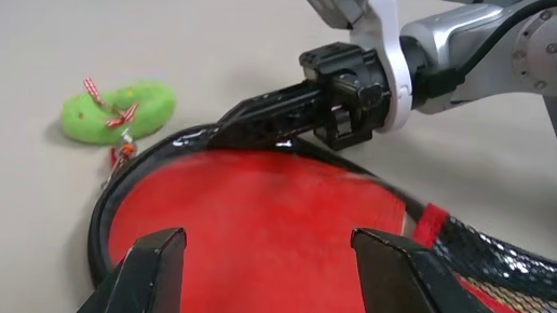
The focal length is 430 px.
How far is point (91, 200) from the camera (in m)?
0.253
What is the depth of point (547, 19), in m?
0.229
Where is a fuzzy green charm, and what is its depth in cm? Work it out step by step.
Pixel: (85, 118)
Opposite edges: (61, 125), (175, 104)
Span in pixels = √((175 − 61)² + (125 − 104)²) = 116 px
True span ≈ 8.1 cm
Depth = focal length × true span ÷ span in pixels = 430 × 8.1 ÷ 116 = 30.0 cm
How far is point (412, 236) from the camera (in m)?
0.225
